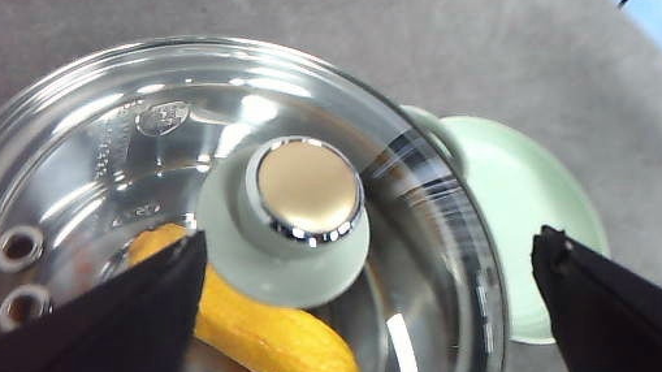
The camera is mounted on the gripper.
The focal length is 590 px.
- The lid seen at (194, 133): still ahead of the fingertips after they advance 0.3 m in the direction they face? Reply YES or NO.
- NO
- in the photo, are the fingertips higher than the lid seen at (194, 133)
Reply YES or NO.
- NO.
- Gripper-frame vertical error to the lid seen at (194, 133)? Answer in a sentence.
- For the arm to point straight at the lid seen at (194, 133), its up/down shift in the end effector's frame is 4.4 cm down.
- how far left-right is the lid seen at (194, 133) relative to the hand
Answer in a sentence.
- Taken left-right from the claw, the lid seen at (194, 133) is located 9.8 cm left.
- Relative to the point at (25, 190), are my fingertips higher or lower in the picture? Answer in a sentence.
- In the picture, the fingertips appear lower than the point at (25, 190).
